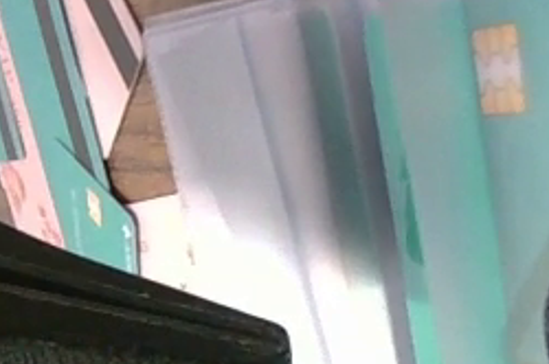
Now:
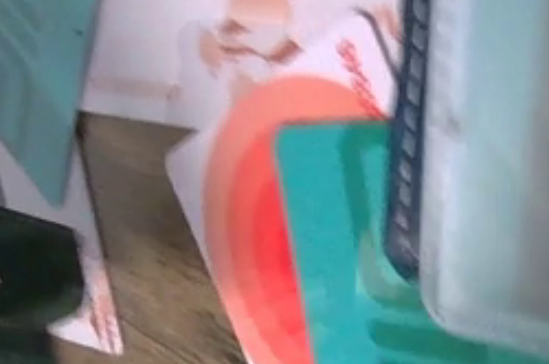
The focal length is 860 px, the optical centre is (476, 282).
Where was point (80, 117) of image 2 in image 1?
out of view
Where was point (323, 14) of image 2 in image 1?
hidden
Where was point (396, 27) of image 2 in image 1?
hidden
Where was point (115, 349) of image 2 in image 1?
out of view
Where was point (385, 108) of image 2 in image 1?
out of view
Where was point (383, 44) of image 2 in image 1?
hidden
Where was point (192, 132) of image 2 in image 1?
out of view
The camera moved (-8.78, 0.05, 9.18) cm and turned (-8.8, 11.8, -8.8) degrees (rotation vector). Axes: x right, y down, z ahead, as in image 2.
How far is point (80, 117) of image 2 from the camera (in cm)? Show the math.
Same point in image 1: out of view, so can't triangulate
Depth ≈ 15.5 cm
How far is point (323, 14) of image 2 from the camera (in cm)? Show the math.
Same point in image 1: hidden, so can't triangulate
Depth ≈ 10.8 cm
